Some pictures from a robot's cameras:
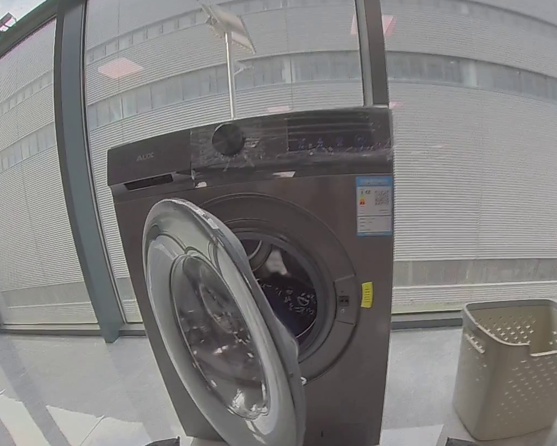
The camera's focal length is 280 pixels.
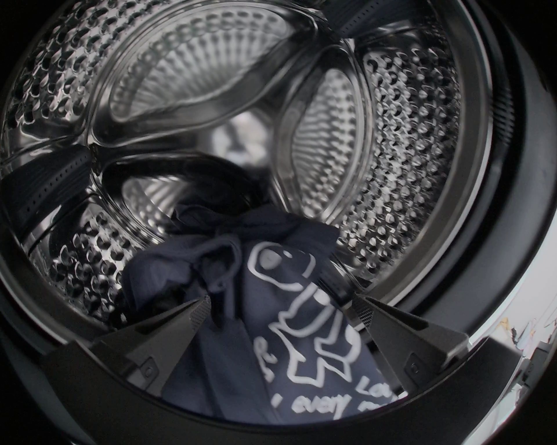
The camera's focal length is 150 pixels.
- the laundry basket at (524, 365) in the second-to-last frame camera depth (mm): 467
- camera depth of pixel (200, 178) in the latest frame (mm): 194
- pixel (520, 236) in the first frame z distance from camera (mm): 1139
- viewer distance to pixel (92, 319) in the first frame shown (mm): 1570
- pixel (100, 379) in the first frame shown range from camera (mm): 1044
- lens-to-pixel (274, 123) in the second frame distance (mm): 170
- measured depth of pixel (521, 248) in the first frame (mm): 1146
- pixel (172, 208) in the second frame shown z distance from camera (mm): 214
